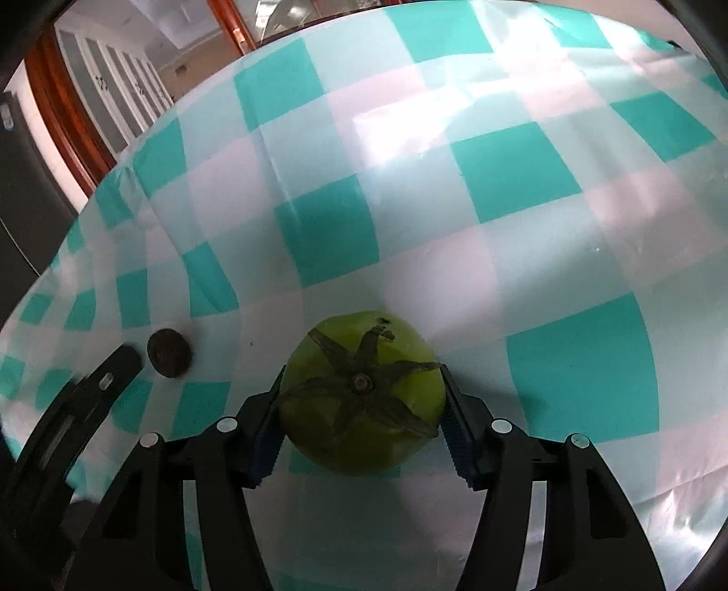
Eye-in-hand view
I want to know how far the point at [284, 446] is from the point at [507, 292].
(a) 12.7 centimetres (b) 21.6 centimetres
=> (a)
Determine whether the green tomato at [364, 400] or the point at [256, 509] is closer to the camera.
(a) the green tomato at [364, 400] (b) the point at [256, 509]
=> (a)
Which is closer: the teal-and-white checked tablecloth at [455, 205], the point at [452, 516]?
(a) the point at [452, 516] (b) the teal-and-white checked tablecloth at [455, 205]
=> (a)
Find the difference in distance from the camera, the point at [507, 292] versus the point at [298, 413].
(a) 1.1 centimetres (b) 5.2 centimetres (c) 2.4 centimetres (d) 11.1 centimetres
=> (c)
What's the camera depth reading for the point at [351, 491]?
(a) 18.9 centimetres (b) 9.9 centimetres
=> (b)
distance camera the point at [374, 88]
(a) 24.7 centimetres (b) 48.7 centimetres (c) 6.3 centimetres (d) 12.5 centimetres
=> (d)
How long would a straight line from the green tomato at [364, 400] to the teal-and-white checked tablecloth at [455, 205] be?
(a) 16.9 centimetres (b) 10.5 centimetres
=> (b)
